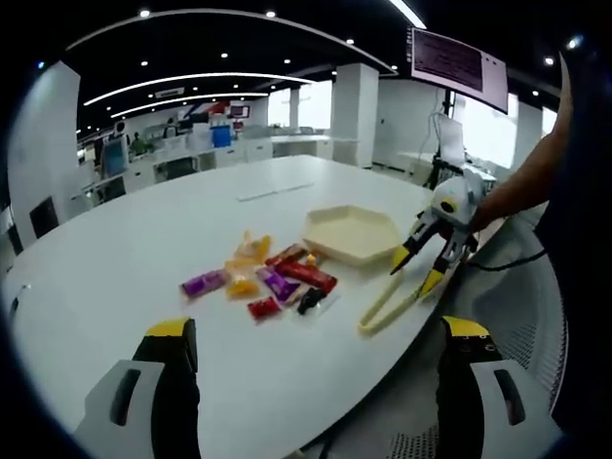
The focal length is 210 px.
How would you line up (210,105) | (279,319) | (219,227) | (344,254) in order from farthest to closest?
1. (210,105)
2. (219,227)
3. (344,254)
4. (279,319)

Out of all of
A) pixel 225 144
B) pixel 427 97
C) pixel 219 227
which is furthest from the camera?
pixel 427 97

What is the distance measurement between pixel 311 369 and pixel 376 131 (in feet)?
18.04

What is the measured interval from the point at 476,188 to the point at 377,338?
24.6 centimetres

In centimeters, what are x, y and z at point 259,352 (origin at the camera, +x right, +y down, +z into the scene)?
(-5.6, 14.2, 20.6)

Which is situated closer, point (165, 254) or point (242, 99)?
point (165, 254)

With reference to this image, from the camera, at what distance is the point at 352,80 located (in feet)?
11.74

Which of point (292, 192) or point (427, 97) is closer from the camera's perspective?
point (292, 192)

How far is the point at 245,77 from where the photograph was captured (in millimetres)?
4797

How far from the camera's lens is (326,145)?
3.20 m

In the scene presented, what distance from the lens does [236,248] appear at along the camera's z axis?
1.296 feet

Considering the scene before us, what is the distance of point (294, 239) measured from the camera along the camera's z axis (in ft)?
1.41

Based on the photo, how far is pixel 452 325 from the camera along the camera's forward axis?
81 millimetres

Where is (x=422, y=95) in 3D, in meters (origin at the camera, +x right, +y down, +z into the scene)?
(2.616, -3.088, 3.425)

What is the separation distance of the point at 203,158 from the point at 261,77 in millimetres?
4361

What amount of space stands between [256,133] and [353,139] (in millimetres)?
1995

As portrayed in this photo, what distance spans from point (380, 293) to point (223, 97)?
7.66 meters

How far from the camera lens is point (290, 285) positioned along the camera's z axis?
28.5cm

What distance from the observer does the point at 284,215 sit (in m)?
0.53

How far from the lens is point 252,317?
0.25 meters

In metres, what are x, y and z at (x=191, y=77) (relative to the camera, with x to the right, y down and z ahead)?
(-2.950, -3.832, 3.532)

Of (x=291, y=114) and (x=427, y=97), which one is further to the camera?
(x=291, y=114)

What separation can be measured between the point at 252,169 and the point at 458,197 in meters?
0.99
